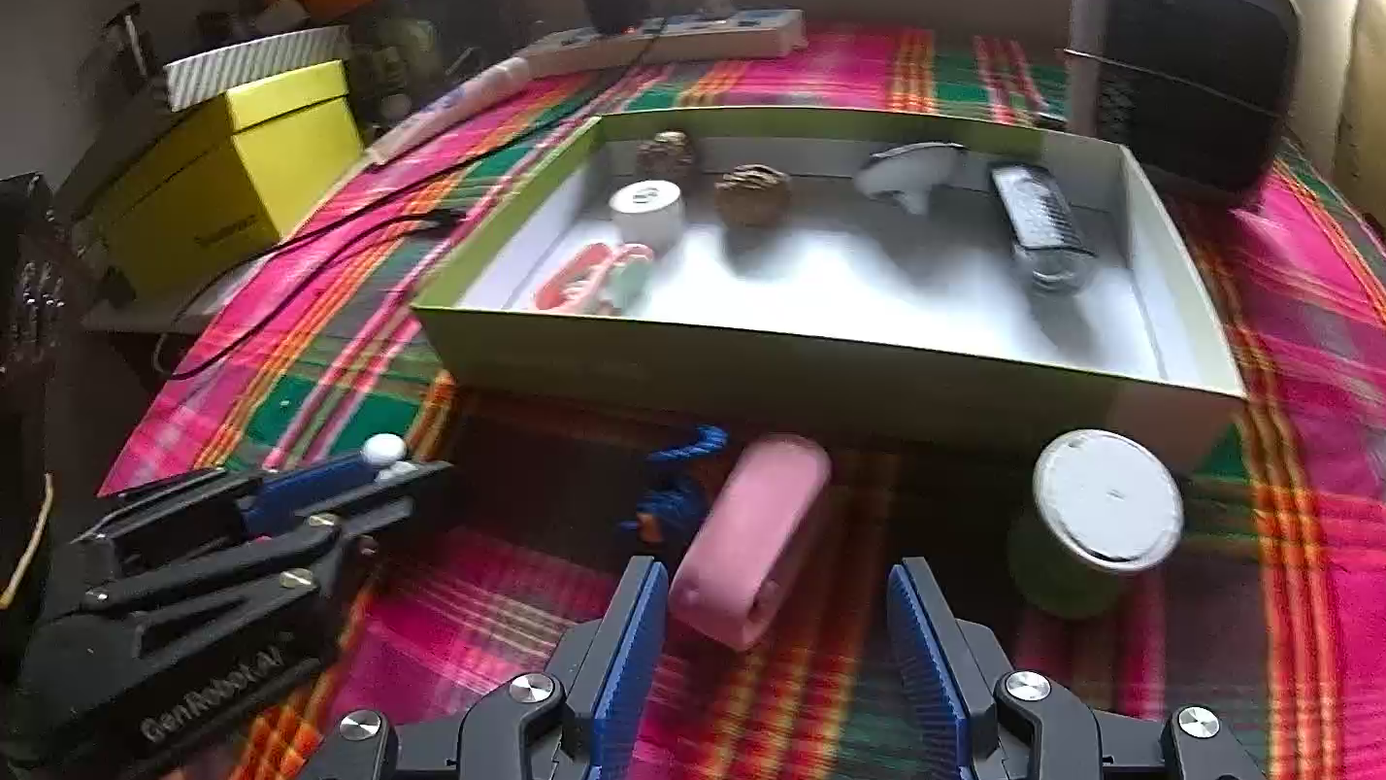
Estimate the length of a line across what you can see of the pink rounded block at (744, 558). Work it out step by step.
Physical span ≈ 4.8 cm
Edges: (703, 634), (810, 442)
Apparent span = √((810 - 703)² + (634 - 442)²) = 220 px
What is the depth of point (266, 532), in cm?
11.9
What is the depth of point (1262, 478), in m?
0.138
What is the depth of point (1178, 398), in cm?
12.0
